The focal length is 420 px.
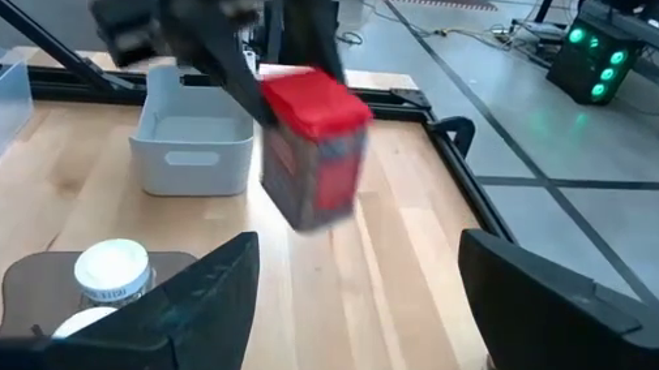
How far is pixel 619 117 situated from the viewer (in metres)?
3.11

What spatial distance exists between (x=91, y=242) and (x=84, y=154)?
0.17m

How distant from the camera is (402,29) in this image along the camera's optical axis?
13.233 feet

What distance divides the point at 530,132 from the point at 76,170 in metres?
2.73

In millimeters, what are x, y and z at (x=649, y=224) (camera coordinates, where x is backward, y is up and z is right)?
(-2104, -194, 1553)

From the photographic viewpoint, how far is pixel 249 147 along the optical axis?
474 millimetres

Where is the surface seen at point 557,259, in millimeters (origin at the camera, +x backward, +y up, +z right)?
(-1804, -314, 954)

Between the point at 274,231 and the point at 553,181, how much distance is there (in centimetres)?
220.3

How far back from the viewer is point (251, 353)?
355 millimetres

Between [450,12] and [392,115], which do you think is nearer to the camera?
[392,115]

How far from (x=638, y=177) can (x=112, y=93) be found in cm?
277.9

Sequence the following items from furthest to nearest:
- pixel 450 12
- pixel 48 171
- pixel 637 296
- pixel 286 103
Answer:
1. pixel 450 12
2. pixel 637 296
3. pixel 48 171
4. pixel 286 103

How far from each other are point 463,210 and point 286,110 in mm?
381

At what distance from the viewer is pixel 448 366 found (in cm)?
37.5

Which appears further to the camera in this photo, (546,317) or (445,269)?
(445,269)

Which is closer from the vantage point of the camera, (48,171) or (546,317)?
(546,317)

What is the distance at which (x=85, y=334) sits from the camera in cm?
5.9

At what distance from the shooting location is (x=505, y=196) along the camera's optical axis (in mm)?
2120

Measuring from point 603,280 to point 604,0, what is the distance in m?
2.75

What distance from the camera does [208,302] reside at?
0.232 feet

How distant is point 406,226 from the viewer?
51.4 centimetres

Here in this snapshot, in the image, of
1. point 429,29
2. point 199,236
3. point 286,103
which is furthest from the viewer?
point 429,29

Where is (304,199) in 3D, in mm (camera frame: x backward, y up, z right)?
(-252, -9, -15)
